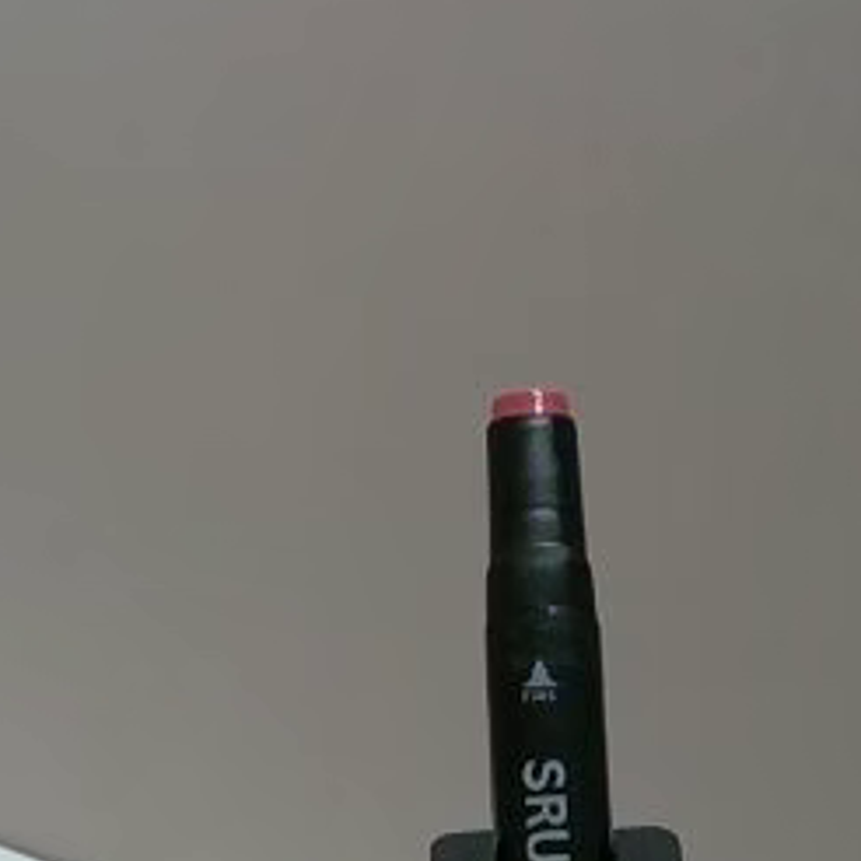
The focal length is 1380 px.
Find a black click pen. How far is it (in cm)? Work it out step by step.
Pixel: (547, 691)
Edges: (496, 773), (604, 767)
Span in the image = √((604 - 496)² + (773 - 767)²) = 108 px
True span ≈ 1.2 cm
Distance from the camera = focal length · true span / span in the image = 1380 · 1.2 / 108 = 15.3 cm
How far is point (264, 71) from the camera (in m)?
0.42
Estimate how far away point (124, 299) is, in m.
0.45
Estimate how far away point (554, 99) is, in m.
0.39
